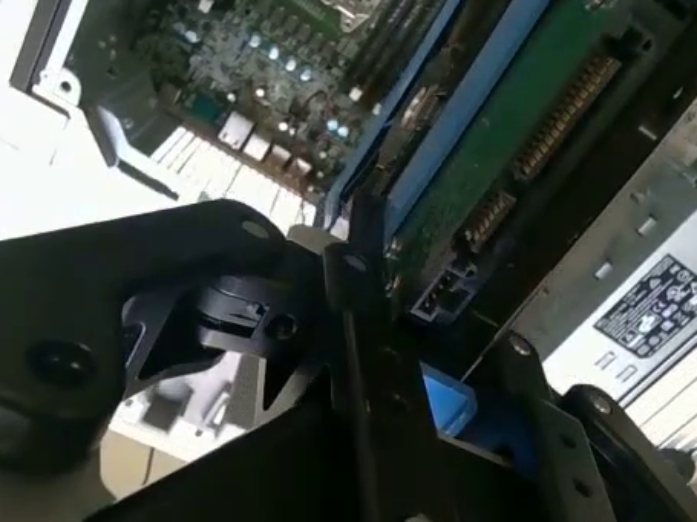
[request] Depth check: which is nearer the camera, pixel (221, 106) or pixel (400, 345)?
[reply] Pixel (400, 345), by the look of it.
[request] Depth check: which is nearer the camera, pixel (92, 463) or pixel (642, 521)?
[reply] Pixel (92, 463), by the look of it.
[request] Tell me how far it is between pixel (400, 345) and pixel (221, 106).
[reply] Around 403 mm, point to point.
